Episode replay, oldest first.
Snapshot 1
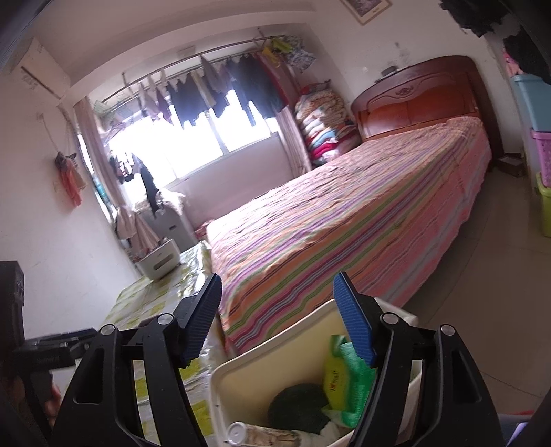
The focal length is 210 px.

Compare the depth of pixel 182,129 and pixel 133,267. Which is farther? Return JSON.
{"answer": "pixel 182,129"}
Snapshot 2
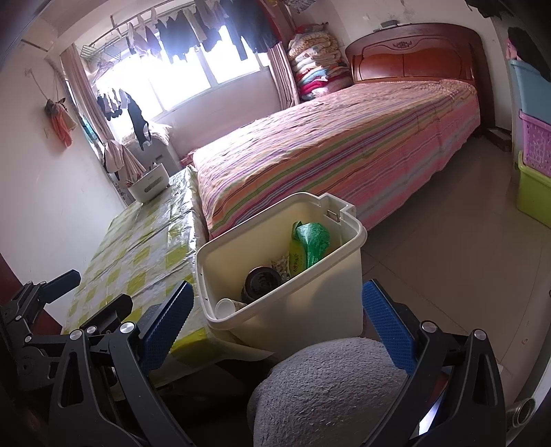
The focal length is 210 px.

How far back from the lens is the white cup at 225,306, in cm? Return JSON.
{"answer_cm": 20.1}
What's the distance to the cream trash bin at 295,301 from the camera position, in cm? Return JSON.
{"answer_cm": 19.1}
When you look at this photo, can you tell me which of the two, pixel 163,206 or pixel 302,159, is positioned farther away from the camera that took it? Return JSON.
{"answer": "pixel 163,206"}
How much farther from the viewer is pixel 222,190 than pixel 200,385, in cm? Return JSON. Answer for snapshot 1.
{"answer_cm": 262.4}
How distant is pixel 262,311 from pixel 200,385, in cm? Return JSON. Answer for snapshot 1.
{"answer_cm": 22.9}
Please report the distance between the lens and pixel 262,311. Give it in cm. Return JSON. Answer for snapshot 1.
{"answer_cm": 42.5}
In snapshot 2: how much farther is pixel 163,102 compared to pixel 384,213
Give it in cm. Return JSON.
{"answer_cm": 148.1}
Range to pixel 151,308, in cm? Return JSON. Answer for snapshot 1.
{"answer_cm": 54.7}
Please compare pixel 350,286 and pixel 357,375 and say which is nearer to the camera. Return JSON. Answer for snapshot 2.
{"answer": "pixel 357,375"}
